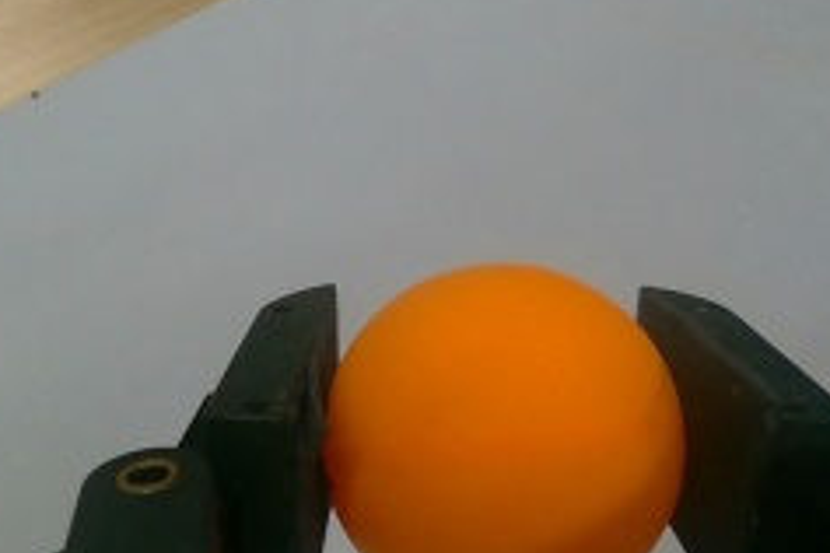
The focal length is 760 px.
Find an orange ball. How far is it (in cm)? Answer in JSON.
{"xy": [506, 446], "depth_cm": 7.9}
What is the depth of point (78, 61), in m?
0.347
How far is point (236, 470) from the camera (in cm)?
7.6
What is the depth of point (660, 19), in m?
0.379
